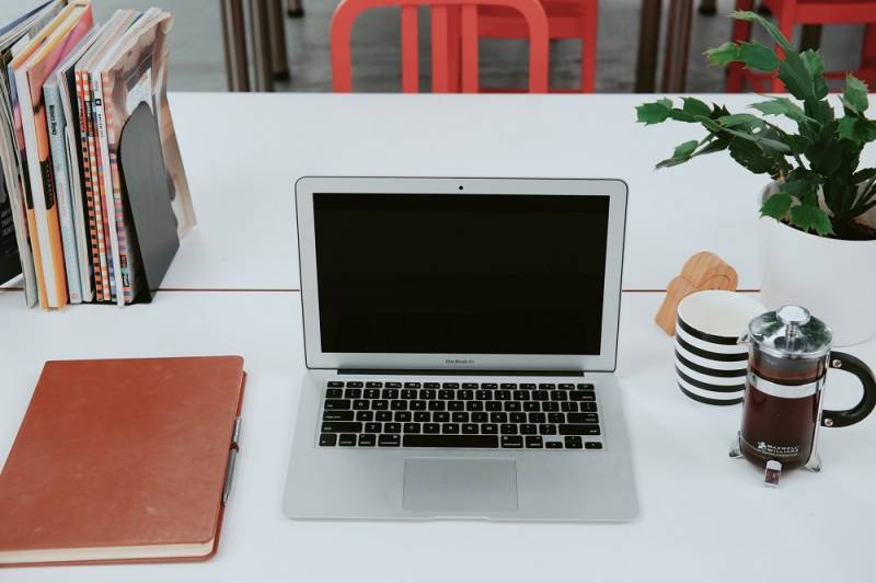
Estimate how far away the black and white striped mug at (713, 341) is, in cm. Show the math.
Edges: (718, 289), (718, 405)
Actual span ≈ 12.3 cm
Span in the image = 405 − 289 = 116 px
Focal length ≈ 990 px
Distance = focal length × actual span ÷ span in the image = 990 × 12.3 ÷ 116 = 105.0 cm
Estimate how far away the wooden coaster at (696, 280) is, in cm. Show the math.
Edges: (655, 324), (734, 268)
Actual span ≈ 11.4 cm
Span in the image = √((734 − 655)² + (324 − 268)²) = 97 px
Distance = focal length × actual span ÷ span in the image = 990 × 11.4 ÷ 97 = 116.4 cm
